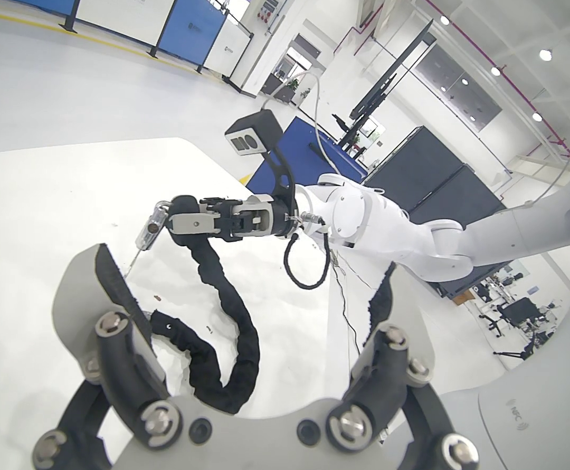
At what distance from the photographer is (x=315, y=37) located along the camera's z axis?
5744 mm

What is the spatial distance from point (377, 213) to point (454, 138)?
253.34 inches

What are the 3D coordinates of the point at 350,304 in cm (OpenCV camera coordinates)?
(55.1, 58.5, 215.0)

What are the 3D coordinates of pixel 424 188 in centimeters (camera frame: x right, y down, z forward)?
(178.5, -60.1, 345.9)

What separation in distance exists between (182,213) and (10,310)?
18.8cm

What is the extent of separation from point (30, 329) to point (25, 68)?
2.302 metres

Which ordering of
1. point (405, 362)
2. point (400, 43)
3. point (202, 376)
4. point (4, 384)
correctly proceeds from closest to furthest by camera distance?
point (405, 362)
point (4, 384)
point (202, 376)
point (400, 43)

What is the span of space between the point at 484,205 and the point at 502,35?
336.2 centimetres

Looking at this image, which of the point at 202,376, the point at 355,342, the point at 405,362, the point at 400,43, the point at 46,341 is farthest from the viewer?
the point at 400,43

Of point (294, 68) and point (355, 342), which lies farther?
point (294, 68)

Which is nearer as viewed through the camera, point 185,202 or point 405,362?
point 405,362

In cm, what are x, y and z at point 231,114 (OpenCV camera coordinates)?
(-83.6, -190.8, 401.9)

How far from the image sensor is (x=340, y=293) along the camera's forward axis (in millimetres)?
2198

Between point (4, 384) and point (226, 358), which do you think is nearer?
point (4, 384)

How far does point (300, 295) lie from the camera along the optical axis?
0.548 m

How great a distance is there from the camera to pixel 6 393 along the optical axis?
0.151m

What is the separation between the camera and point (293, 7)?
4.412m

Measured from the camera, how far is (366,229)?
393mm

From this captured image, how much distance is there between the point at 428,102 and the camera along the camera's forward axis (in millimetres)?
5427

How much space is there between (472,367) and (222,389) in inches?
152.48

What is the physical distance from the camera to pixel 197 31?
3.976 m

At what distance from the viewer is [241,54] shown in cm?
505.4

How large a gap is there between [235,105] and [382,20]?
3596mm
